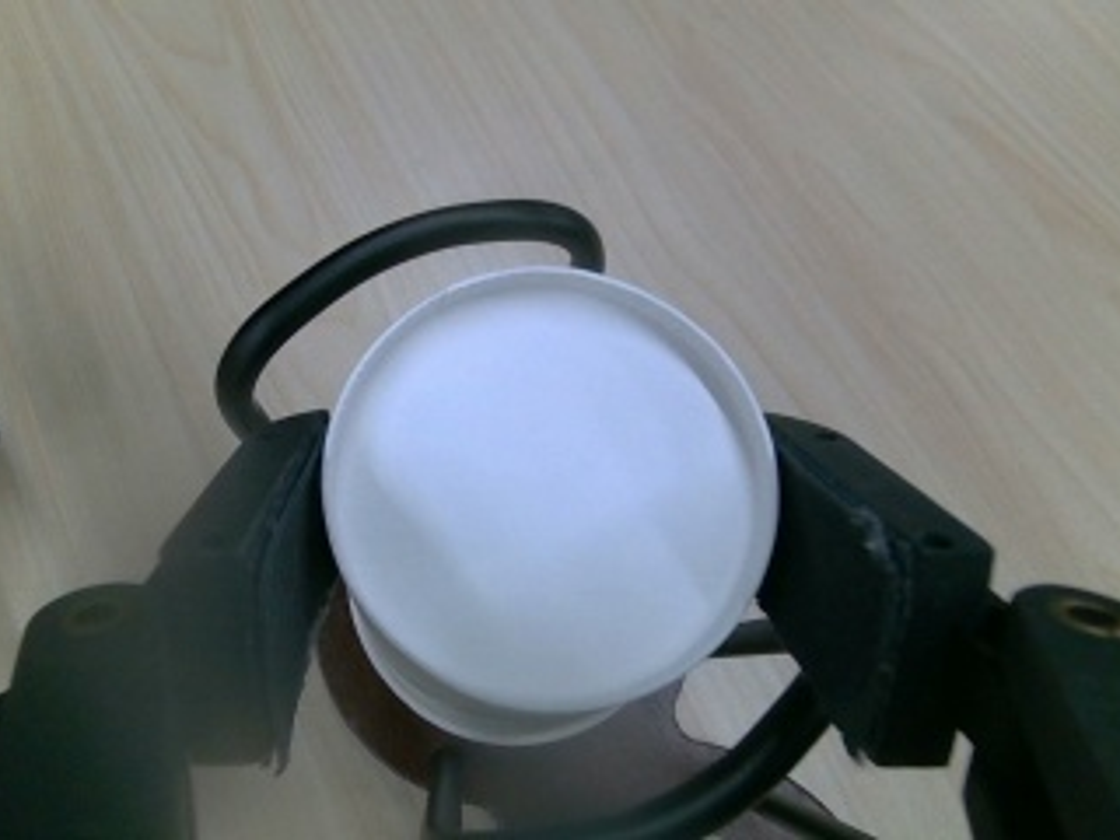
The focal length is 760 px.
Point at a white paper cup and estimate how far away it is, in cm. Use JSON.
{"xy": [551, 463], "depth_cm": 8.4}
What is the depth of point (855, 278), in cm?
25.8
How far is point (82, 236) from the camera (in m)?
0.27
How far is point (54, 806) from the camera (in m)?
0.05
